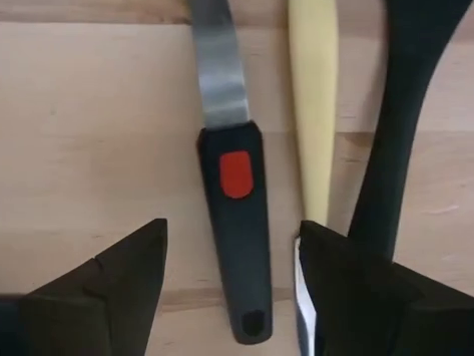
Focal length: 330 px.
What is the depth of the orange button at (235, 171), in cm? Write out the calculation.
Real size ≈ 2.0 cm
Opposite edges: (233, 151), (238, 198)
Size in the image = √((238 − 233)² + (198 − 151)²) = 47 px
Distance from the camera = focal length × real size ÷ size in the image = 330 × 2.0 ÷ 47 = 14.0 cm
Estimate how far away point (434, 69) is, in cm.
15.0
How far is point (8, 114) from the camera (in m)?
0.142
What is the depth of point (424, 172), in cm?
17.0
